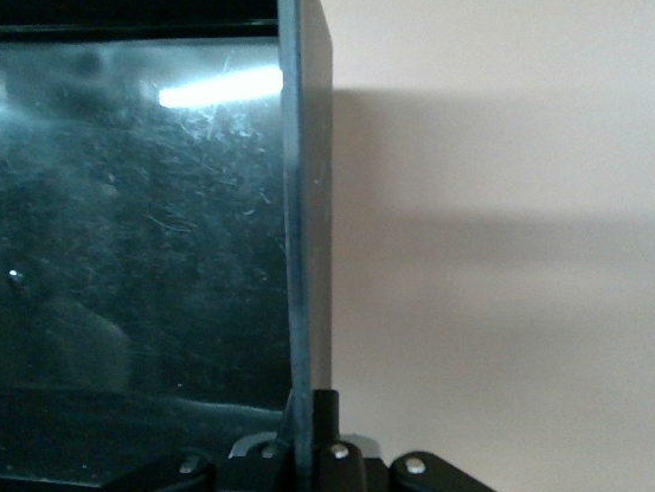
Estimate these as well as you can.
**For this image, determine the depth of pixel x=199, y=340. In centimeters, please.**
22.2 centimeters

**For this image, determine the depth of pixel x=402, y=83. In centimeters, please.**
27.3 centimeters

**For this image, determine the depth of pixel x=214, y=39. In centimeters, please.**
19.7 centimeters

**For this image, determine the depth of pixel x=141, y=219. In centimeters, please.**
21.6 centimeters

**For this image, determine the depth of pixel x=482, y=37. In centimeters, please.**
26.3 centimeters

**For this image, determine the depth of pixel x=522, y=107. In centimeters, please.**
26.8 centimeters

